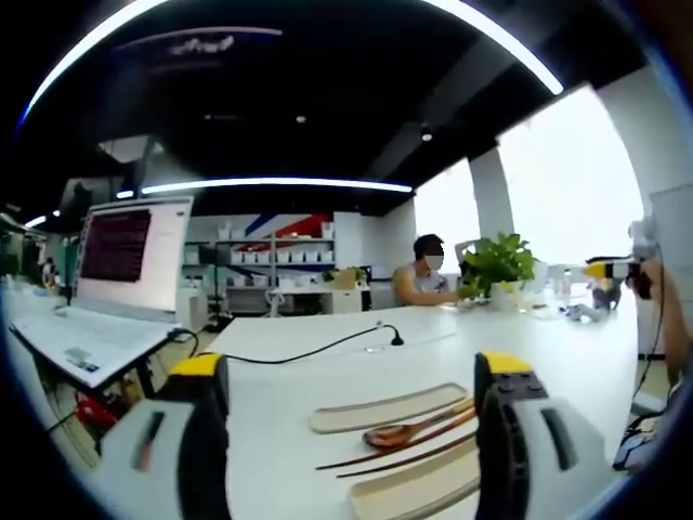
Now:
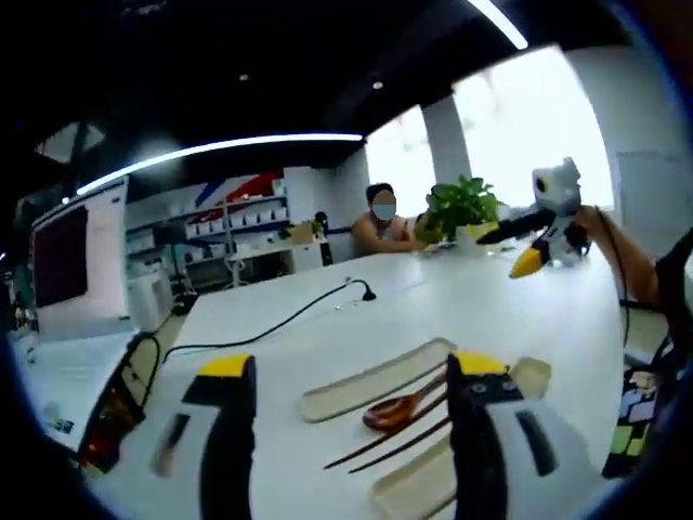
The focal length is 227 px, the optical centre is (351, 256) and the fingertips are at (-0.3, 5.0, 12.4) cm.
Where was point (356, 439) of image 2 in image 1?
[354, 452]
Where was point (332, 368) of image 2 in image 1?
[349, 394]
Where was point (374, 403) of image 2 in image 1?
[379, 426]
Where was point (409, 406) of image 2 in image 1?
[409, 433]
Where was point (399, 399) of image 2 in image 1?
[400, 425]
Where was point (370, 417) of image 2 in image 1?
[369, 435]
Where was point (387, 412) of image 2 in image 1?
[385, 433]
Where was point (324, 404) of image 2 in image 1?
[333, 420]
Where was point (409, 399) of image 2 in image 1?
[410, 427]
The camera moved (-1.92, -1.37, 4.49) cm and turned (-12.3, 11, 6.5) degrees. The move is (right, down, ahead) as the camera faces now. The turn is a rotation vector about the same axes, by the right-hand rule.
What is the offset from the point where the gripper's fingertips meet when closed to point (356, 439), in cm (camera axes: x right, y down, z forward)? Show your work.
In image 1: (354, 452)
Lens distortion: too large to triangulate
Depth: about 17.8 cm
Right of the camera: about 0.5 cm
Down from the camera: about 18.8 cm
Offset = (right, down, depth) - fingertips = (0.5, 18.8, 17.8) - (-0.3, 5.0, 12.4) = (0.8, 13.8, 5.4) cm
If I closed now, would that point be between the fingertips? no
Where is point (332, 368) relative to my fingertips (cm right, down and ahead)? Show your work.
In image 1: (349, 394)
Lens distortion: too large to triangulate
Depth: about 31.4 cm
Right of the camera: about -2.9 cm
Down from the camera: about 17.0 cm
Offset = (right, down, depth) - fingertips = (-2.9, 17.0, 31.4) - (-0.3, 5.0, 12.4) = (-2.6, 12.0, 19.0) cm
If I closed now, would that point be between the fingertips? no
